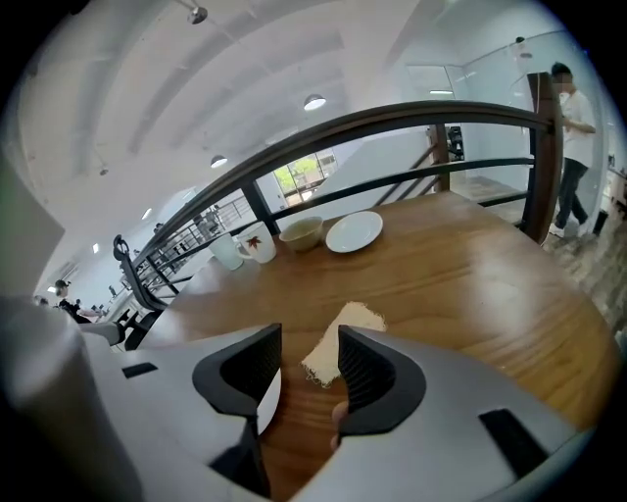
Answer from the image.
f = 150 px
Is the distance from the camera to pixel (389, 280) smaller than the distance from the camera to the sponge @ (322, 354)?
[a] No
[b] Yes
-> [a] No
